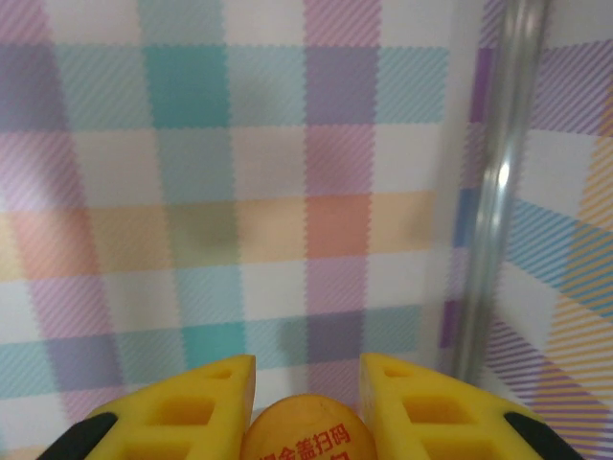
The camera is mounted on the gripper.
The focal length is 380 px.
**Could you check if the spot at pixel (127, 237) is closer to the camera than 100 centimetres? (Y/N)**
Y

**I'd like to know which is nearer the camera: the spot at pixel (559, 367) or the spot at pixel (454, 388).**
spot at pixel (454, 388)

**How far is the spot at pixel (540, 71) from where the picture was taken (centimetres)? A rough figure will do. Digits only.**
43

